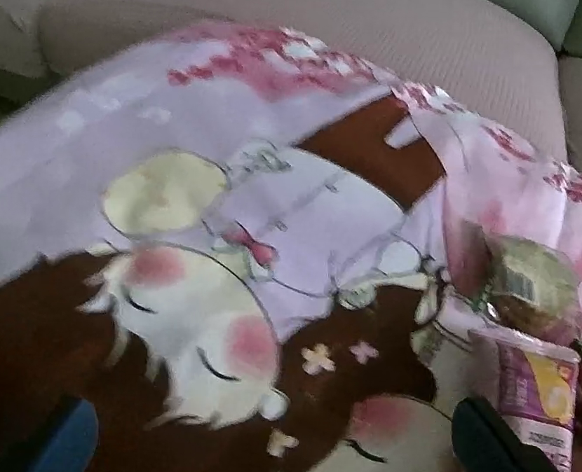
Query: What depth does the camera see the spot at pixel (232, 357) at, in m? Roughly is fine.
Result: 0.17 meters.
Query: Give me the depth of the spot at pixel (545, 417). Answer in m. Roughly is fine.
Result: 0.14 meters.
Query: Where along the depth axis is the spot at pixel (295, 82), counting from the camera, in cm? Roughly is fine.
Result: 31 centimeters.
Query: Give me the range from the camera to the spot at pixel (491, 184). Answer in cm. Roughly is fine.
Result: 27 centimeters.
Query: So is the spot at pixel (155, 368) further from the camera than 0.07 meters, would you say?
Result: Yes.
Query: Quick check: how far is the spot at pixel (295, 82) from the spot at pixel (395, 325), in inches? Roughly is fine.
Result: 8 inches.
